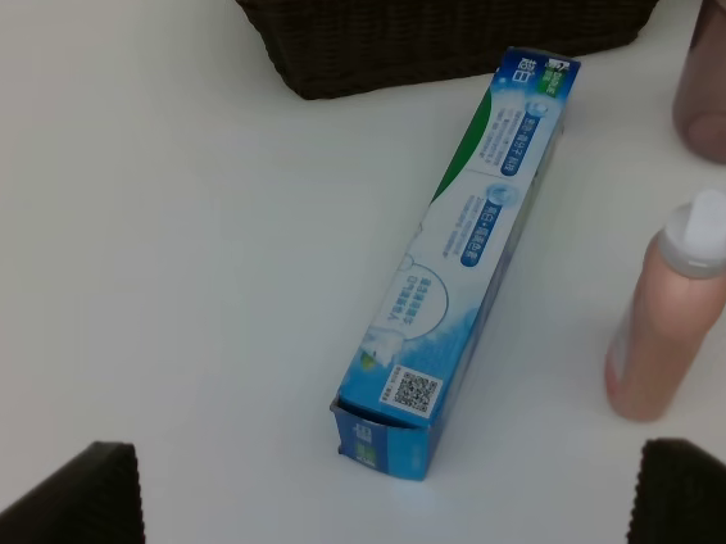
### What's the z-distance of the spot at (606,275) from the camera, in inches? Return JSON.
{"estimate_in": 16.2}

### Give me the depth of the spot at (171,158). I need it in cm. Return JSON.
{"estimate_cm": 47.6}

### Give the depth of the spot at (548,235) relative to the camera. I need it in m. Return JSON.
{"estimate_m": 0.428}

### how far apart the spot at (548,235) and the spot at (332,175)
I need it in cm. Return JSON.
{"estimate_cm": 13.0}

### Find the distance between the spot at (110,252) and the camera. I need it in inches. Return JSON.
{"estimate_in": 17.2}

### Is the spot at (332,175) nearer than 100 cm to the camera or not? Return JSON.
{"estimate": true}

